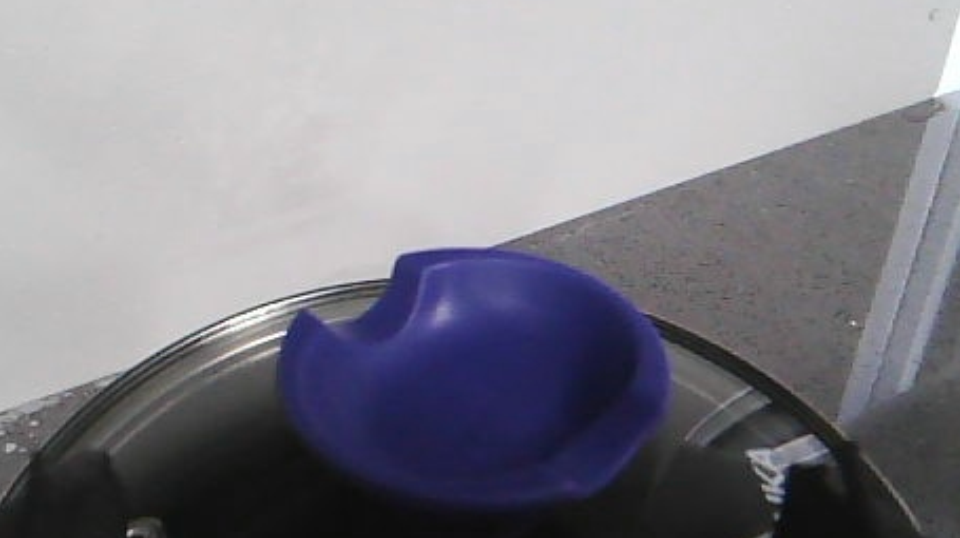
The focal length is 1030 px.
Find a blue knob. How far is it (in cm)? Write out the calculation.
Location: (475, 387)
Endpoints: (277, 381), (672, 381)
Apparent span = 672 − 277 = 395 px
Real span ≈ 6.1 cm
Depth = focal length × real span / apparent span = 1030 × 6.1 / 395 = 15.9 cm
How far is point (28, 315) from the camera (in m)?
0.422
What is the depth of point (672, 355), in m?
0.245
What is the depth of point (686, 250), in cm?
55.7
